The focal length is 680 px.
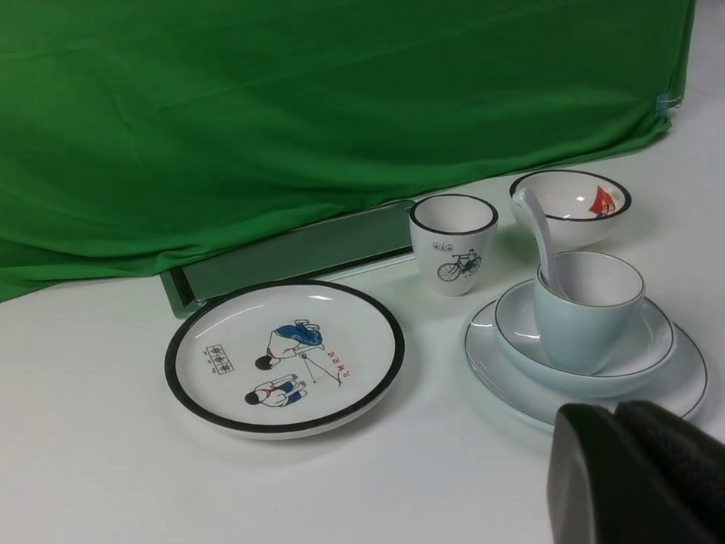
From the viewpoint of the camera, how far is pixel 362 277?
664mm

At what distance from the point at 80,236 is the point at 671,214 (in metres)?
0.62

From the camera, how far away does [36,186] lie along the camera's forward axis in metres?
0.63

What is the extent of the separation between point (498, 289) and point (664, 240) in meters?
0.20

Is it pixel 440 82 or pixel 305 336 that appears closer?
pixel 305 336

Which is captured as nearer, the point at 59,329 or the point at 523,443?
the point at 523,443

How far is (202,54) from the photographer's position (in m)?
0.64

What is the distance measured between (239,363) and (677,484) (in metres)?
0.48

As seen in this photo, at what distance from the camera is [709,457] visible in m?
0.10

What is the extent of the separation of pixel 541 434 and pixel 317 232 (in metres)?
0.34

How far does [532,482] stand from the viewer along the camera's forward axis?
0.45 metres

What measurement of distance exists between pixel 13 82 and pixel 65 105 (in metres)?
0.04

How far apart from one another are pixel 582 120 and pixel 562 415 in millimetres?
820

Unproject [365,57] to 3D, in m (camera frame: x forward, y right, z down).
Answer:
(0.707, 0.003, -0.221)

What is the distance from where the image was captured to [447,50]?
2.440ft

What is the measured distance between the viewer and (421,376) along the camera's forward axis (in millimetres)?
541

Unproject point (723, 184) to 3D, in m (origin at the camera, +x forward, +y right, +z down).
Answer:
(0.806, 0.417, -0.101)

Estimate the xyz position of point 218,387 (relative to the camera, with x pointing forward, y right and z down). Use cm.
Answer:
(52.2, -11.1, 9.0)

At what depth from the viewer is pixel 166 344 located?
1.913 feet

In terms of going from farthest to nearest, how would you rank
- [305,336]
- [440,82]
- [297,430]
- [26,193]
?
[440,82], [26,193], [305,336], [297,430]

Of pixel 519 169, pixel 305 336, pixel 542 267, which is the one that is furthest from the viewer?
pixel 519 169

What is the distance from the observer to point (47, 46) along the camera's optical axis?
1.903 ft

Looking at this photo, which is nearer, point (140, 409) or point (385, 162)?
point (140, 409)
